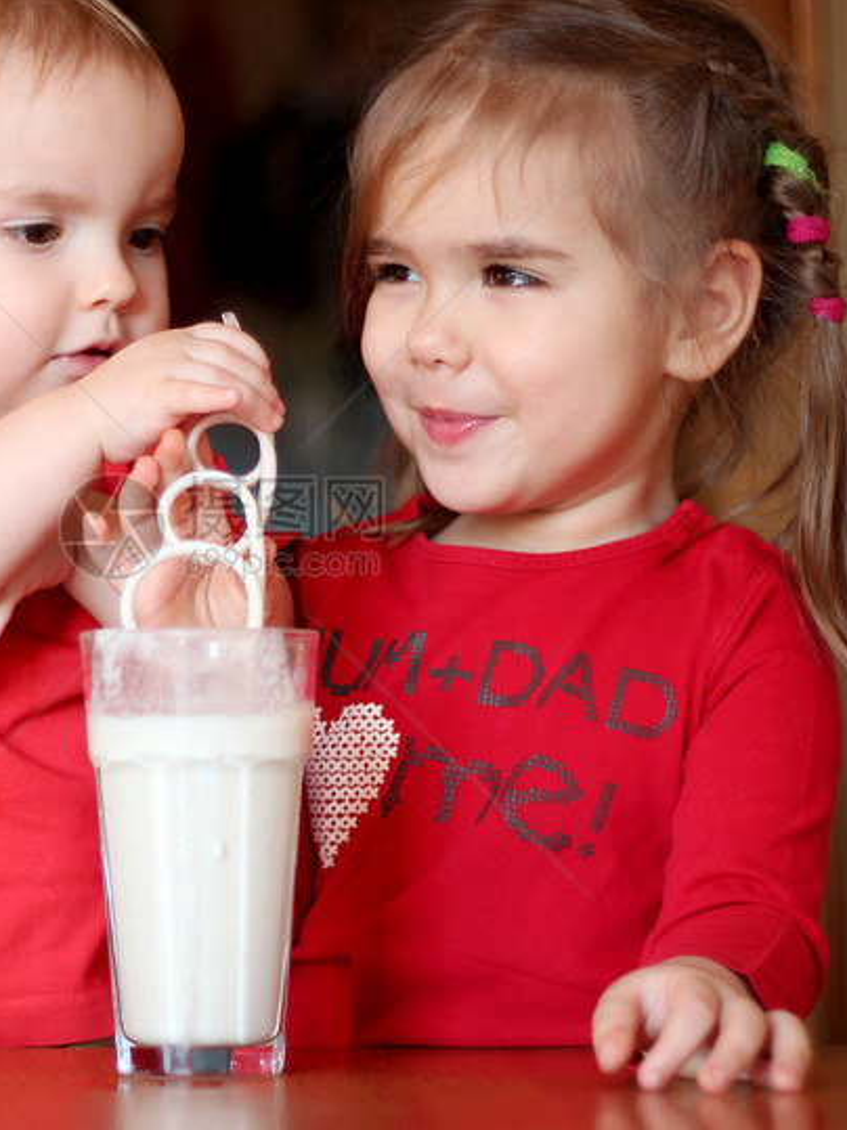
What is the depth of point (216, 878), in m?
0.72
